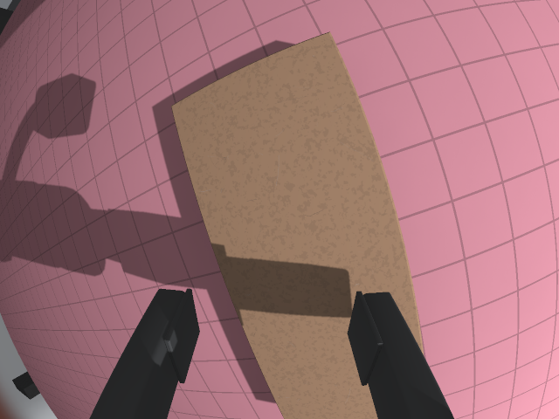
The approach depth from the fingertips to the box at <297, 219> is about 1.0 inches.
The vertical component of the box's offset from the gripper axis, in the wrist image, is 1.1 inches up.
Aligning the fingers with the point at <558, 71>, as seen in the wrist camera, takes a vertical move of 4.5 inches up.
